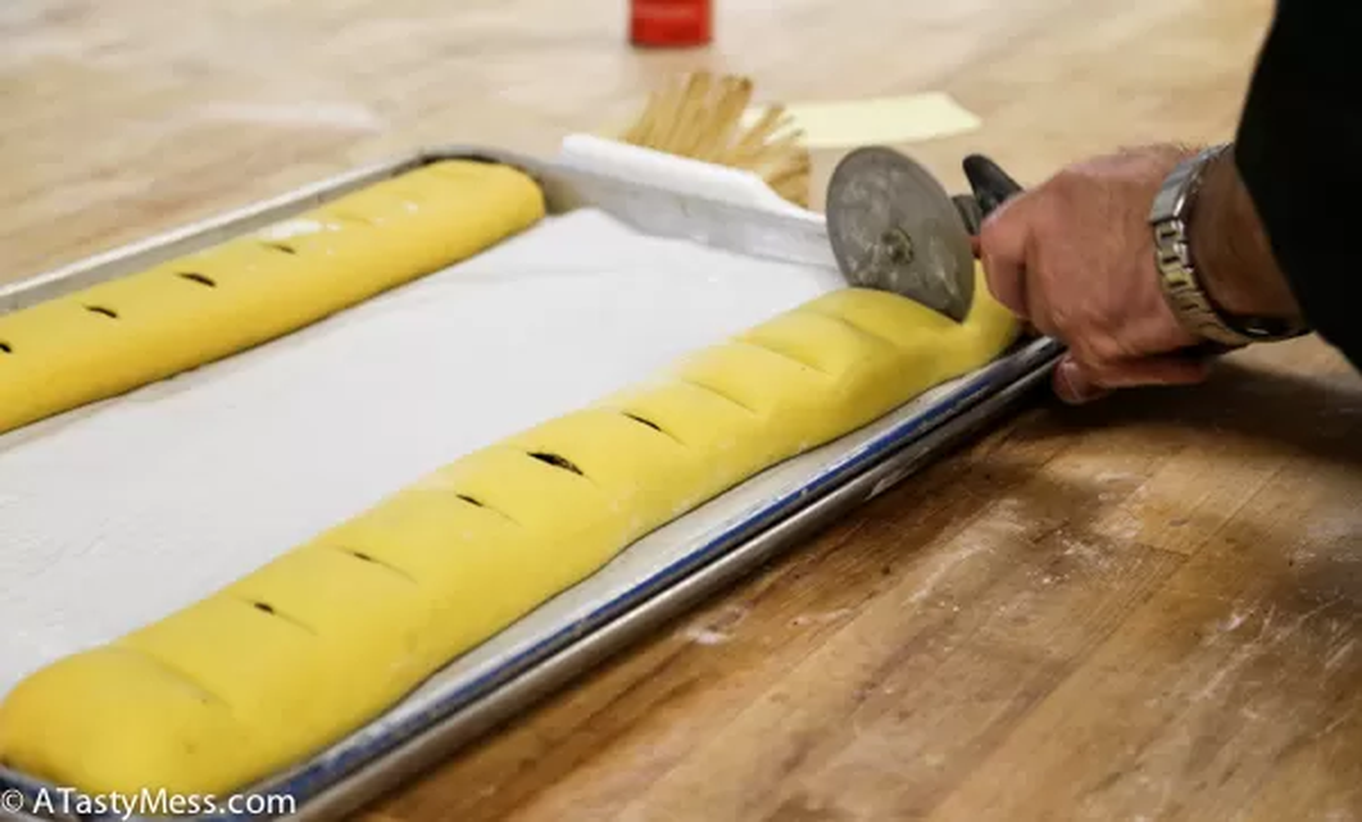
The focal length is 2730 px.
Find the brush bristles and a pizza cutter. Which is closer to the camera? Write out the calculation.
Brush bristles: at (722, 130), depth: about 138.0 cm
Pizza cutter: at (911, 225), depth: about 116.4 cm
Depths: 116.4 < 138.0
Closer to the camera: pizza cutter
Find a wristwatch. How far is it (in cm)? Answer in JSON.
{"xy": [1186, 271], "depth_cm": 99.3}
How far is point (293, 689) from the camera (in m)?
0.918
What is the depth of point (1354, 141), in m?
0.840
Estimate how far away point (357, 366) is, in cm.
120.0
